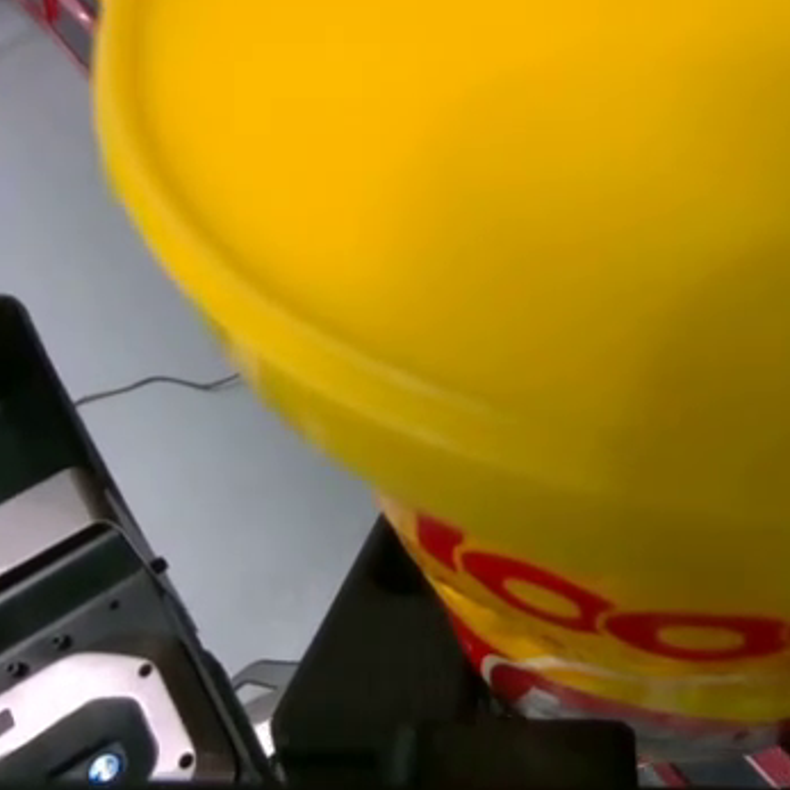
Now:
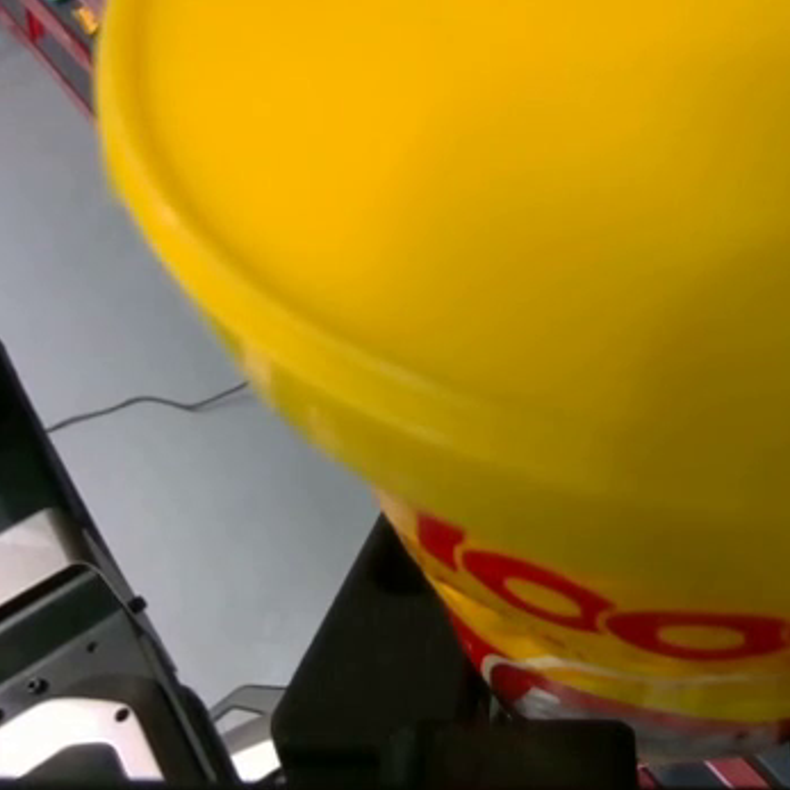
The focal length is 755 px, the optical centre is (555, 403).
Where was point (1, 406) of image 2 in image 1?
[24, 367]
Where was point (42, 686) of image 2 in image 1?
[66, 642]
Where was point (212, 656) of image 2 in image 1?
[229, 626]
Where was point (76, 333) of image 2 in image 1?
[92, 313]
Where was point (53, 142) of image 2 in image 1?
[71, 123]
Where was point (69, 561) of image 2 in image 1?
[92, 519]
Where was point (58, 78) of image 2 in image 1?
[76, 63]
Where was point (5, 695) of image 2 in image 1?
[30, 650]
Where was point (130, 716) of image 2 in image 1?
[154, 671]
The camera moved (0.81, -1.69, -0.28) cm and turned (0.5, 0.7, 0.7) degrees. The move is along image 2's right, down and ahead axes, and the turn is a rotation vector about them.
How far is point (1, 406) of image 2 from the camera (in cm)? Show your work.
Match in image 1: (24, 367)
Lens distortion: small
Corrected for the turn = (24, 367) rotated by (-0.5, -0.7, -0.7) degrees = (10, 380)
Parallax in y = 380 - 406 = -26 px
Pixels from centre = 380 - 403 = -23 px
Depth = (focal length * move down - pixels from centre * move ahead) / parallax = (755 * (-1.69) - (-23) * (-0.28)) / (-26) = (-1275.95 - 6.44) / (-26) = -1282.39 / (-26) = 49.3 cm
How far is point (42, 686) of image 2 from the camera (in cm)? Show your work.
Match in image 1: (66, 642)
Lens distortion: small
Corrected for the turn = (66, 642) rotated by (-0.5, -0.7, -0.7) degrees = (54, 657)
Parallax in y = 657 - 686 = -29 px
Pixels from centre = 657 - 403 = 254 px
Depth = (focal length * move down - pixels from centre * move ahead) / parallax = (755 * (-1.69) - 254 * (-0.28)) / (-29) = (-1275.95 - (-71.12)) / (-29) = -1204.83 / (-29) = 41.5 cm
